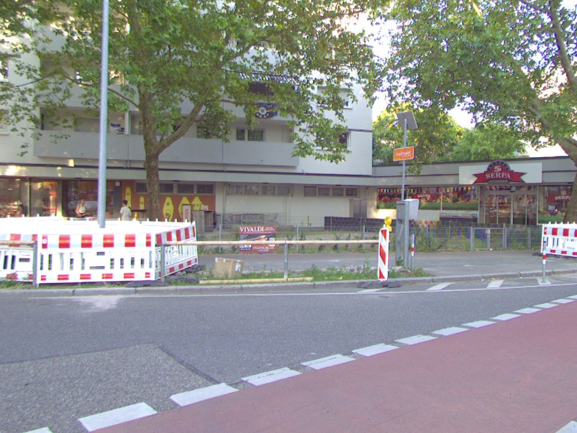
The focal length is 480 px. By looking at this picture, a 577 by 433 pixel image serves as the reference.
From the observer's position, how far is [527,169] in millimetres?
24921

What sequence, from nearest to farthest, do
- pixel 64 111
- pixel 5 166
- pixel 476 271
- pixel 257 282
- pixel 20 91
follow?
1. pixel 257 282
2. pixel 476 271
3. pixel 20 91
4. pixel 5 166
5. pixel 64 111

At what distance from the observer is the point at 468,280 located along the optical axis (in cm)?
1070

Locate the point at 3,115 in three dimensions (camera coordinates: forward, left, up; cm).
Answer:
(2218, 1320, 453)

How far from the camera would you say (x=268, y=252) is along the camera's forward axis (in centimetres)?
1516

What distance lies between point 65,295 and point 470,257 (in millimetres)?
11385

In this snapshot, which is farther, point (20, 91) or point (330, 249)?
point (20, 91)

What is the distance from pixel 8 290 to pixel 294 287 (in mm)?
5169

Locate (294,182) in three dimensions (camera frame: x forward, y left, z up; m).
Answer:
(30.83, -0.39, 2.08)

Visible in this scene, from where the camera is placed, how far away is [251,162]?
97.2ft

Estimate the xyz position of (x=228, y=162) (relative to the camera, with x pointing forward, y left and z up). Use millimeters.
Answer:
(29203, 3663, 3203)

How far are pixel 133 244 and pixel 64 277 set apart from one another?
1358 mm

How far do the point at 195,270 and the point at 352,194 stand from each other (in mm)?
22437

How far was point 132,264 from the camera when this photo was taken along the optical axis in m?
12.1

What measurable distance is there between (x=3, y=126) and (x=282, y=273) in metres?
22.7

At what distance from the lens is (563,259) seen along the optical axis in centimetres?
1520

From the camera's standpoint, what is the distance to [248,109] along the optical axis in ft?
82.9

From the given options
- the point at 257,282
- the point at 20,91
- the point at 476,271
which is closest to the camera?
the point at 257,282

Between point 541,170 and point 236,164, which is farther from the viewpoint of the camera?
point 236,164

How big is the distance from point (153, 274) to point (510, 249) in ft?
45.8

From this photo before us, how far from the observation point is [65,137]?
26.4m

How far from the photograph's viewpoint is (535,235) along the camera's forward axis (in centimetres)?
2132

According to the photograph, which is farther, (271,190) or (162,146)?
(271,190)
